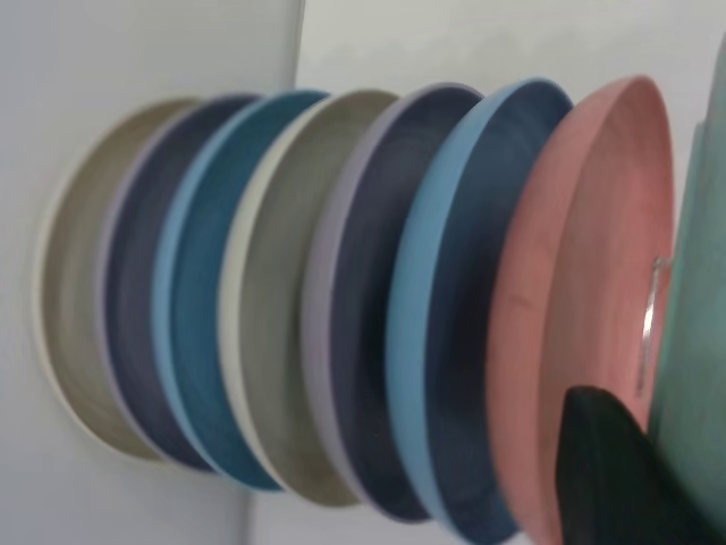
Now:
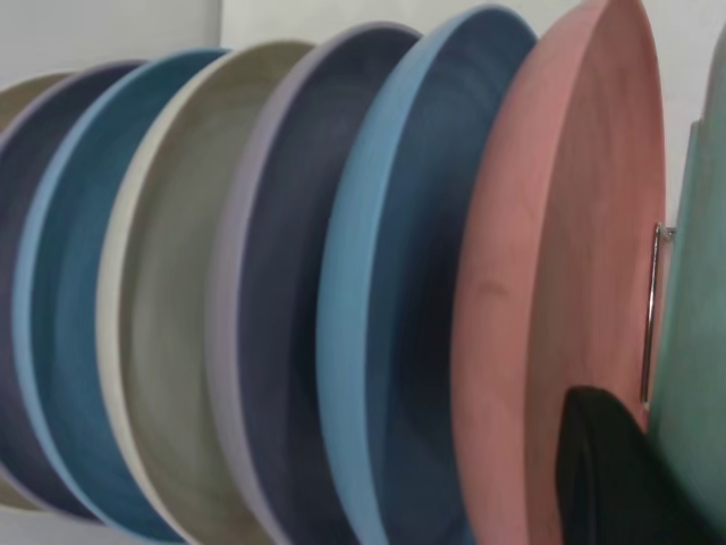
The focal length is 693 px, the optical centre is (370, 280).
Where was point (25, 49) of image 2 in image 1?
[152, 79]
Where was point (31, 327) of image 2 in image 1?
[170, 308]
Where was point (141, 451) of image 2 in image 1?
[250, 409]
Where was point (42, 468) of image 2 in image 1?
[162, 422]
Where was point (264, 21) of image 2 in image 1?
[342, 51]
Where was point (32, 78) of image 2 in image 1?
[161, 106]
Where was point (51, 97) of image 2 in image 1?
[182, 124]
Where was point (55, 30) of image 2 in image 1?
[175, 63]
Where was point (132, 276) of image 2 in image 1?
[251, 272]
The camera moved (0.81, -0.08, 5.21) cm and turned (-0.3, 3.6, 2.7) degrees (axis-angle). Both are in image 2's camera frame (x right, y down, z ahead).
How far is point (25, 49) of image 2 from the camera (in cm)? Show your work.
Same point in image 1: (152, 79)
Lens distortion: small
With the camera's turn undone = (152, 79) rotated by (0.3, -3.6, -2.7) degrees = (93, 82)
Shift in x = 93 - 25 = 68 px
Pixels from centre = 93 - 370 = -277 px
Depth = (focal length × move right - pixels from centre × move ahead) / shift = (693 × 0.81 - (-277) × 5.21) / 68 = (561.33 - (-1443.17)) / 68 = 2004.5 / 68 = 29.5 cm
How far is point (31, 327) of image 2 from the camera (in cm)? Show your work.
Same point in image 1: (170, 308)
Lens distortion: small
With the camera's turn undone = (170, 308) rotated by (0.3, -3.6, -2.7) degrees = (123, 316)
Shift in x = 123 - 31 = 92 px
Pixels from centre = 123 - 370 = -247 px
Depth = (focal length × move right - pixels from centre × move ahead) / shift = (693 × 0.81 - (-247) × 5.21) / 92 = (561.33 - (-1286.87)) / 92 = 1848.2 / 92 = 20.1 cm
